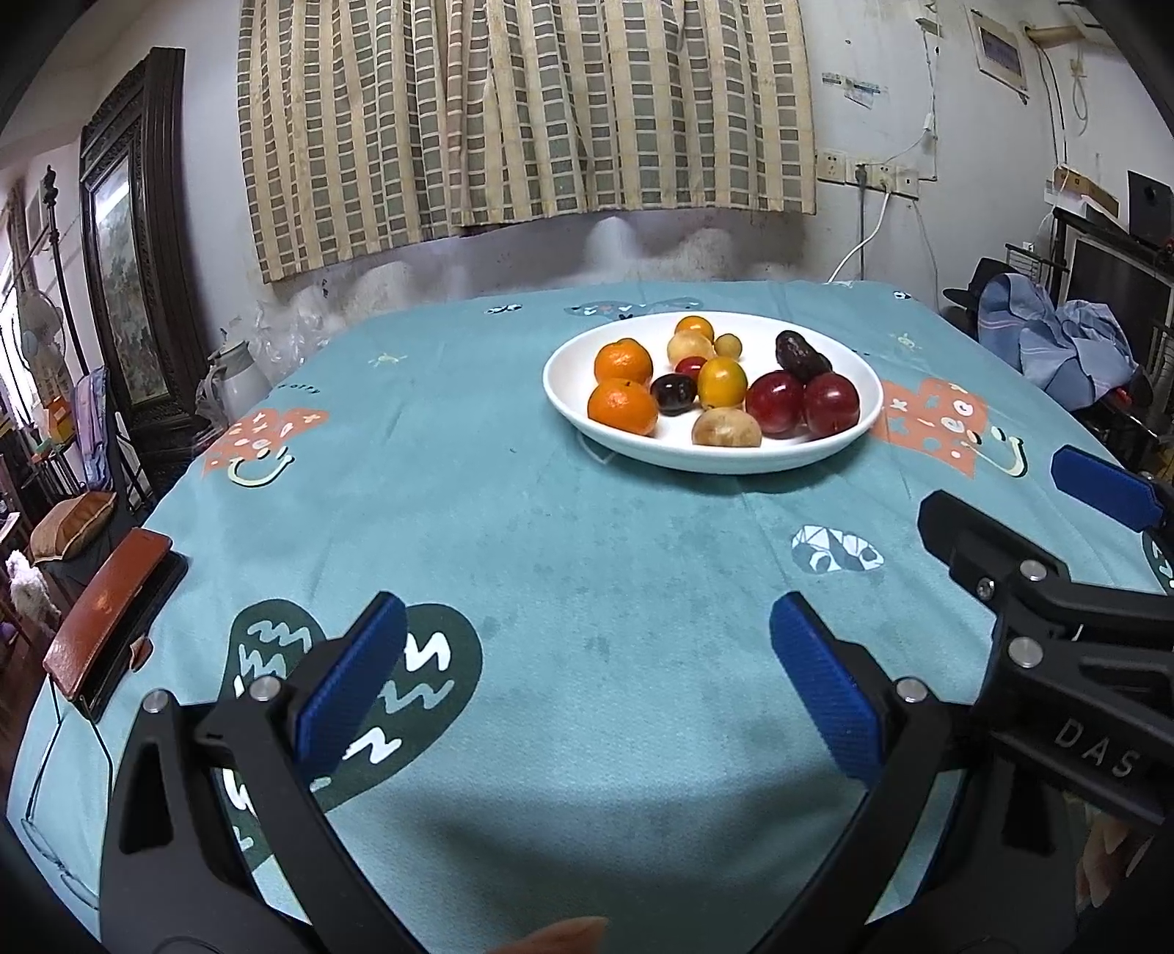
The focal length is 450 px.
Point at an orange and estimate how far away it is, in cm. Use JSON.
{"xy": [617, 402], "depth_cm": 27.2}
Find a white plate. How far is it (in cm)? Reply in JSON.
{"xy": [569, 379], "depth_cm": 34.7}
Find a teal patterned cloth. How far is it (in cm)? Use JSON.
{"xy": [588, 730], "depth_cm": 14.6}
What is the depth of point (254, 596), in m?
0.202
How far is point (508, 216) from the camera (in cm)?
84.1
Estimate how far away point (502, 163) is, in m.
0.774
